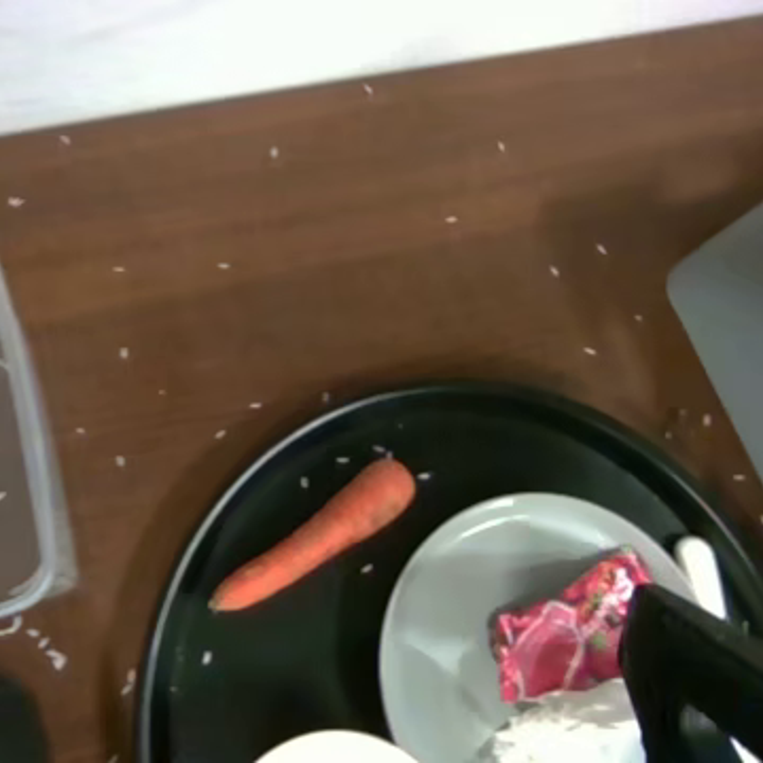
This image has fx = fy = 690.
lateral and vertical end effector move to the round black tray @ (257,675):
2 centimetres to the left / 23 centimetres down.
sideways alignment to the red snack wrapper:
13 centimetres to the right.
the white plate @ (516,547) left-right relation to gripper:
Right.
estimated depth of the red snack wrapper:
35 centimetres.
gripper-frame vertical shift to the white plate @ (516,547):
19 centimetres down.
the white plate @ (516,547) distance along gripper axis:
24 centimetres.
